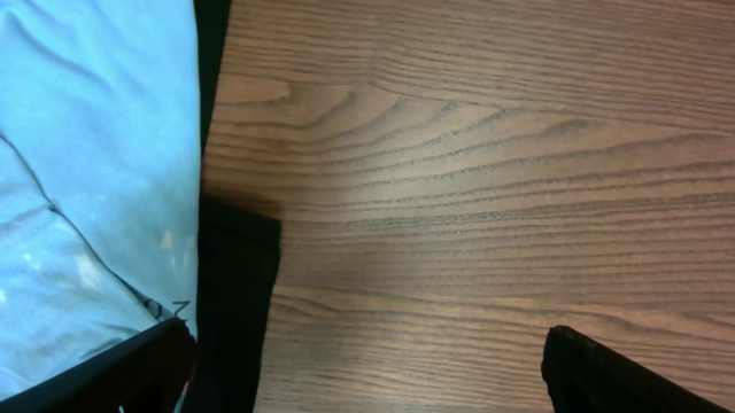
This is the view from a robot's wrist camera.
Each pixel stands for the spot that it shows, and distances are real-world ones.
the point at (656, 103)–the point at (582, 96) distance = 0.05 m
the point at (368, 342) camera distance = 0.23 m
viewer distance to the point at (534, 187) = 0.24 m
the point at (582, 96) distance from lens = 0.23 m
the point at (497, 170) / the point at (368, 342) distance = 0.14 m
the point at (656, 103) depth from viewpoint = 0.24 m
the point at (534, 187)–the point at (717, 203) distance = 0.13 m
